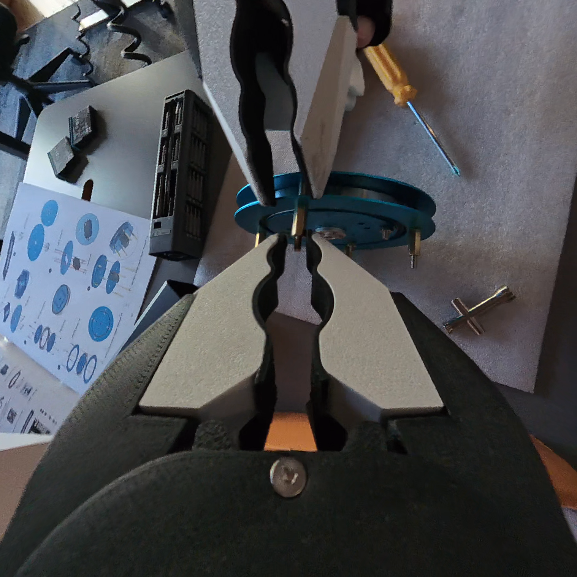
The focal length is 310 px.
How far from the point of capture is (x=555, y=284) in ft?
0.61

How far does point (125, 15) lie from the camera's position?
0.48 meters

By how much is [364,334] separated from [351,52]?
10.7 centimetres

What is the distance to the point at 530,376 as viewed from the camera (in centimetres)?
18.8

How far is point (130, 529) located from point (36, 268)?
0.49 m

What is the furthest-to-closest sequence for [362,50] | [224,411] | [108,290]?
[108,290], [362,50], [224,411]

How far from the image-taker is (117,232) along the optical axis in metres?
0.36

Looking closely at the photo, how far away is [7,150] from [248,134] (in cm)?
174.0

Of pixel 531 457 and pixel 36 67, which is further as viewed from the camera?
pixel 36 67

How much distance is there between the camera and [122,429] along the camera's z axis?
0.07 metres

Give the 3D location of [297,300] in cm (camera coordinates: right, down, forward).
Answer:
(0.8, 0.9, 26.0)

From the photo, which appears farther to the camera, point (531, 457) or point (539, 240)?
point (539, 240)

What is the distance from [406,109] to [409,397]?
0.25 metres

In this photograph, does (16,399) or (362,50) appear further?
(16,399)

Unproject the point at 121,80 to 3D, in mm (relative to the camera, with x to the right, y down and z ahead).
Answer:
(-233, -294, 414)

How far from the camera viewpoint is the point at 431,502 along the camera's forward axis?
49 millimetres

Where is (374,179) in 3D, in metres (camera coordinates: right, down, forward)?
(0.038, -0.049, 0.130)

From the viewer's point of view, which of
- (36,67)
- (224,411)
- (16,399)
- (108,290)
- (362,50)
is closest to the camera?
(224,411)

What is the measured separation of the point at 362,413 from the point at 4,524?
25.3cm

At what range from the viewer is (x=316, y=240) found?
122mm

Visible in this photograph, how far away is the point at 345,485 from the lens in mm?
52

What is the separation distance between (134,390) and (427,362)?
0.222 feet

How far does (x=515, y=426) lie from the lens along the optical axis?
0.06 metres
